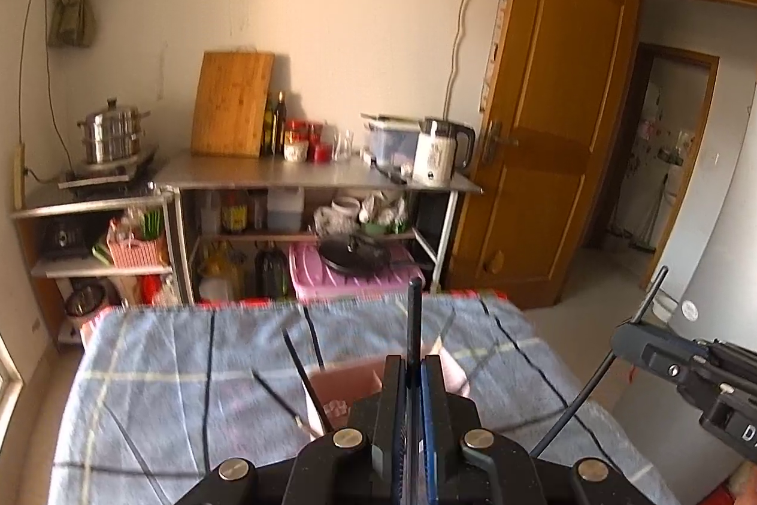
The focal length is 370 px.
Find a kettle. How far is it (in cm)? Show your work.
Pixel: (435, 163)
Edge pixels: (438, 186), (449, 121)
Size in the image = sqrt((449 - 438)**2 + (186 - 121)**2) = 66 px
True size ~ 24.3 cm
Depth = focal length * true size / size in the image = 370 * 24.3 / 66 = 136.2 cm
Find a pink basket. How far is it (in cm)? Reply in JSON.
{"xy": [135, 252], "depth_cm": 100.9}
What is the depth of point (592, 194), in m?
1.806
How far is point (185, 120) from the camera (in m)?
1.257
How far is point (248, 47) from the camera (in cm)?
121.1
